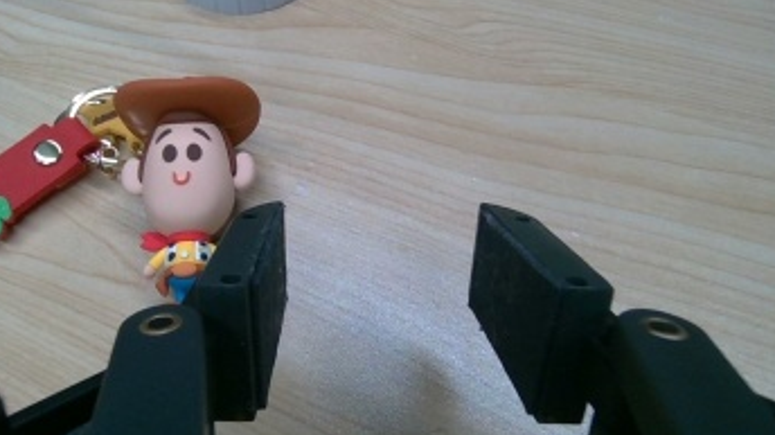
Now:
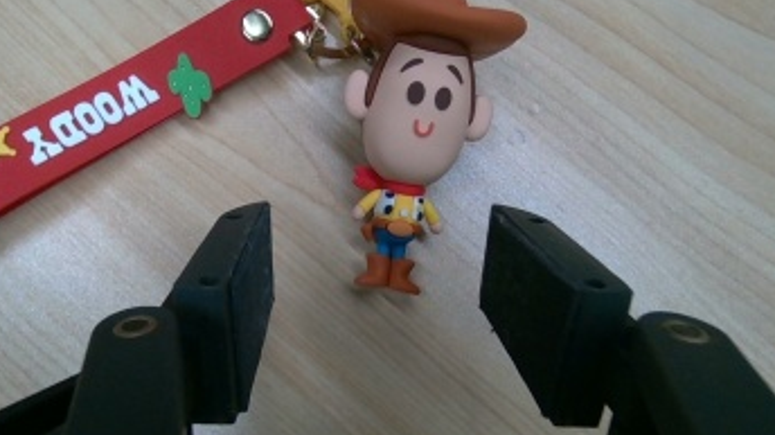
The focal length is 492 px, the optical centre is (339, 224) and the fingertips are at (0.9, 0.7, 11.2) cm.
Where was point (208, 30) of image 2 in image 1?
[2, 165]
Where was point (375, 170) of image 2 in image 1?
[159, 231]
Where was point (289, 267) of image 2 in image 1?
[95, 347]
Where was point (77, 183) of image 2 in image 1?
out of view
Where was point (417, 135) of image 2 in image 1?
[177, 184]
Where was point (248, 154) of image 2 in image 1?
[54, 259]
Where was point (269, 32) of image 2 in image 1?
[59, 156]
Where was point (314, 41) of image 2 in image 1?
[105, 158]
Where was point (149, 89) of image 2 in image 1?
out of view
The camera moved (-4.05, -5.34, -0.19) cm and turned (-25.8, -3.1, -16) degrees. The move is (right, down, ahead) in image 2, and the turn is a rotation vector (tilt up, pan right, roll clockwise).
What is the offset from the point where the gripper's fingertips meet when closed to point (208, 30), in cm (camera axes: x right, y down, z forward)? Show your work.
In image 1: (2, 165)
Lens distortion: small
Corrected for the turn = (2, 165) rotated by (25.8, 3.1, 16) degrees = (38, -195)
Disparity in y = -195 - 30 = -225 px
Pixels from centre = -195 - 224 = -419 px
Depth = (focal length · move down - pixels from centre · move ahead) / disparity = (492 · (-5.34) - (-419) · (-0.19)) / (-225) = (-2627.28 - 79.61) / (-225) = -2706.89 / (-225) = 12.0 cm
Right of the camera = (x - centre x) · depth / focal length = (208 - 339) · 12.0 / 492 = -3.2 cm
Down from the camera = (y - centre y) · depth / focal length = (30 - 224) · 12.0 / 492 = -4.7 cm
From the fingertips = (right, down, depth) - fingertips = (-3.2, -4.7, 12.0) - (0.9, 0.7, 11.2) = (-4.1, -5.4, 0.8) cm
Between the fingers? no
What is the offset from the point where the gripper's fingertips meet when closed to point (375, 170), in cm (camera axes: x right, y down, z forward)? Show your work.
In image 1: (159, 231)
Lens distortion: small
Corrected for the turn = (159, 231) rotated by (25.8, 3.1, 16) degrees = (207, -55)
Disparity in y = -55 - 170 = -225 px
Pixels from centre = -55 - 224 = -279 px
Depth = (focal length · move down - pixels from centre · move ahead) / disparity = (492 · (-5.34) - (-279) · (-0.19)) / (-225) = (-2627.28 - 53.01) / (-225) = -2680.29 / (-225) = 11.9 cm
Right of the camera = (x - centre x) · depth / focal length = (375 - 339) · 11.9 / 492 = 0.9 cm
Down from the camera = (y - centre y) · depth / focal length = (170 - 224) · 11.9 / 492 = -1.3 cm
From the fingertips = (right, down, depth) - fingertips = (0.9, -1.3, 11.9) - (0.9, 0.7, 11.2) = (0.0, -2.0, 0.7) cm
Between the fingers? maybe
